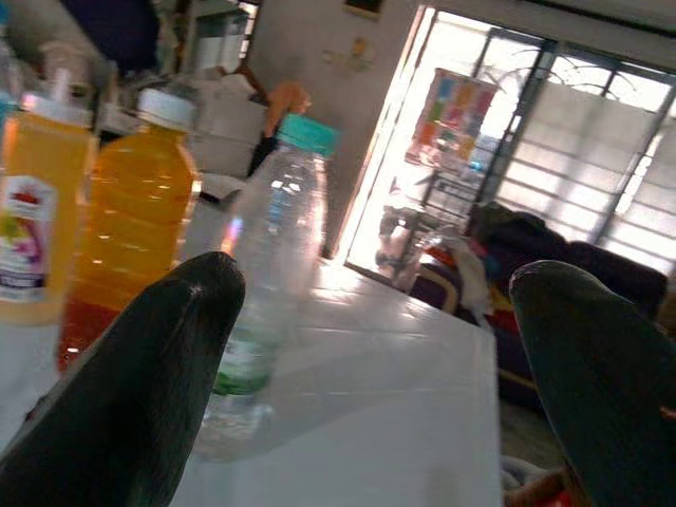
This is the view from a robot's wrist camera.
How much distance lies between the point at (147, 355) and the point at (190, 324), point to point? Report lengths in cm. -> 1.1
Distance of the point at (138, 311) from the lens? Report lengths in cm. -> 6.8
Check the photo: how much farther is the point at (246, 396) than the point at (589, 381)? Report lengths in cm. -> 18.8
Find the distance between the point at (293, 298) and the camera. Report lengths in cm. -> 23.9
